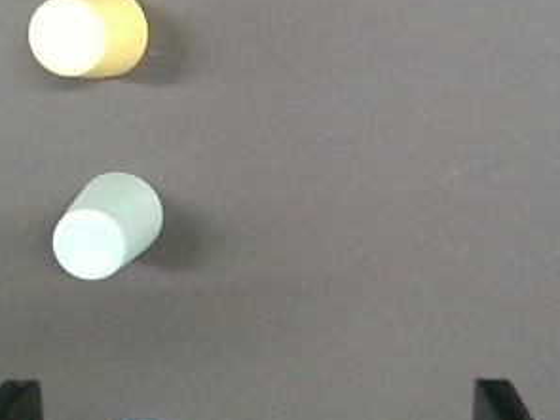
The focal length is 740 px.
Question: How far back from the lens is the surface at (215, 38)? No need to be exact.
Answer: 60cm

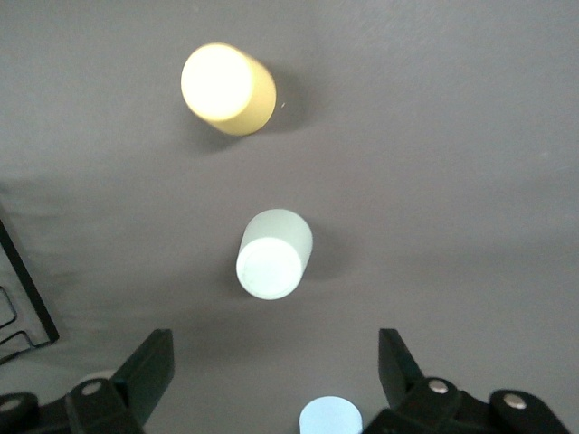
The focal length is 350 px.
Question: How far back from the lens is the surface at (451, 93)? No need to be exact.
Answer: 34cm

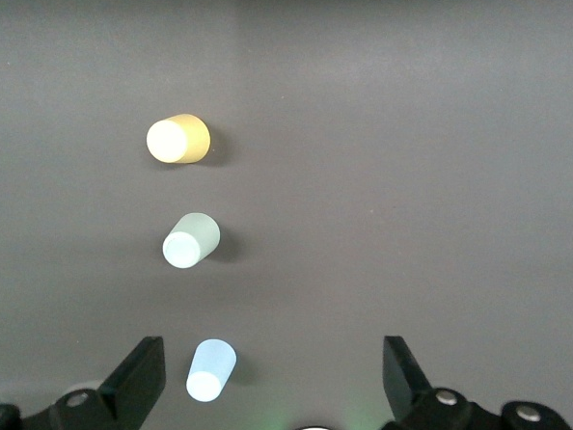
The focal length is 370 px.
Question: How far back from the lens is the surface at (358, 324)? No need to be exact.
Answer: 65cm

